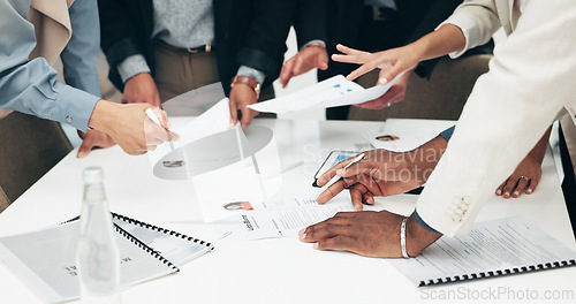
What's the depth of the black spiral binding located at (161,230) in this frame? In cm, please. Number only. Answer: 128
Estimate the true distance between the document with photo id located at (281,218) and the black spiral binding located at (161,230). In cm, please. Number only. Answer: 18
What's the camera depth reading for the document with photo id located at (281,218)? In cm, please. Number only. Answer: 131
